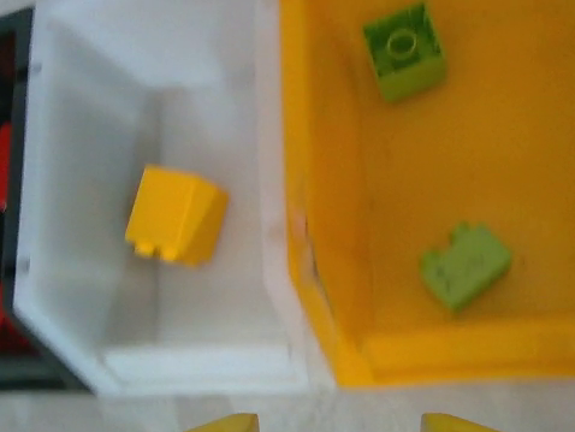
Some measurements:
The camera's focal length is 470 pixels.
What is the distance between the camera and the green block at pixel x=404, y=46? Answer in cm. 21.5 centimetres
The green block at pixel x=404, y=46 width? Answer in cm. 3.0 centimetres
